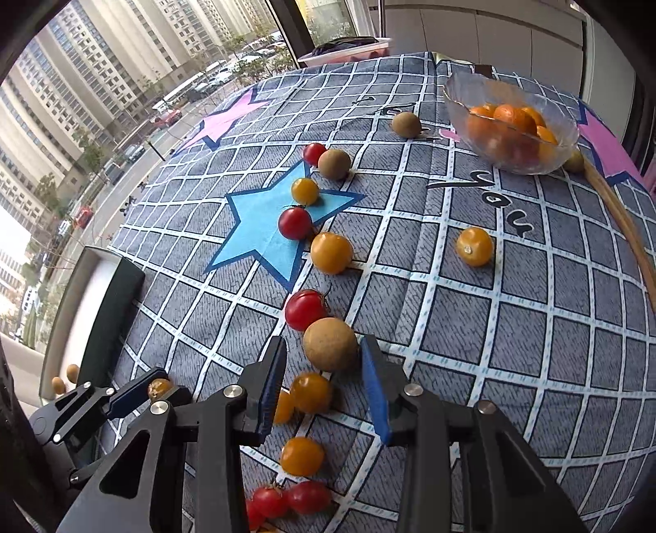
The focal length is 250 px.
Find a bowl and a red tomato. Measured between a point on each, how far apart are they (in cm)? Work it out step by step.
Bowl: at (513, 150), depth: about 12.6 cm
Red tomato: at (304, 308), depth: about 13.0 cm
Offset in the image plane: about 18.5 cm
Depth offset = 13.0 - 12.6 = 0.4 cm
Straight-line distance = sqrt(offset in the image plane^2 + depth offset^2) = sqrt(18.5^2 + 0.4^2) = 18.5 cm
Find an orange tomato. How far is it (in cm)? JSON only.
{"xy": [301, 458], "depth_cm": 9.5}
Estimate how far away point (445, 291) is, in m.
0.13
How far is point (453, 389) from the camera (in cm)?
10.3
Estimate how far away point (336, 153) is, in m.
0.18
